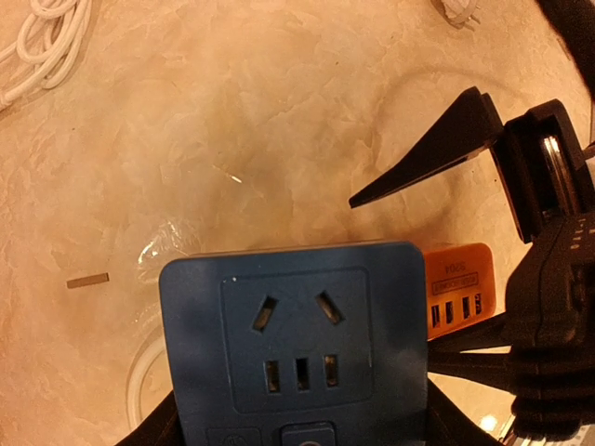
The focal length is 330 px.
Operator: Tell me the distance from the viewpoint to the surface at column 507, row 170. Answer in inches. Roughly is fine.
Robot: 5 inches
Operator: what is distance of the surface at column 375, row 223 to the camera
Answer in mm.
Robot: 198 millimetres
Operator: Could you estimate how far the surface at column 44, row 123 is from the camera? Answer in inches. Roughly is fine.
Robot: 7 inches
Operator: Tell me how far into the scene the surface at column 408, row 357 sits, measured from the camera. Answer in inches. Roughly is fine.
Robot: 3 inches
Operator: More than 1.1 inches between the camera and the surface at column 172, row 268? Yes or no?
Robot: yes
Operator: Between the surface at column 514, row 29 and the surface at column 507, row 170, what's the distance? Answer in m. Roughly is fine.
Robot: 0.26 metres
